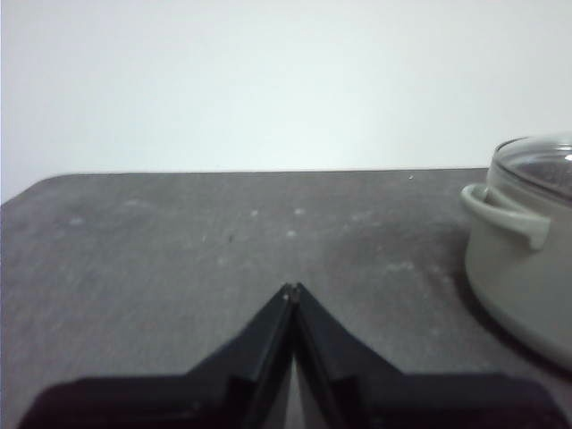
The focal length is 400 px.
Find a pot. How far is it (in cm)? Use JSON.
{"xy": [519, 250], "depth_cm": 30.2}
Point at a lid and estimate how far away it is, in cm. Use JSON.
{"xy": [539, 160], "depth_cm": 38.7}
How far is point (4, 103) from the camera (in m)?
0.677
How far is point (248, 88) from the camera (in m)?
0.695
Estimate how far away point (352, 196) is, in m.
0.643
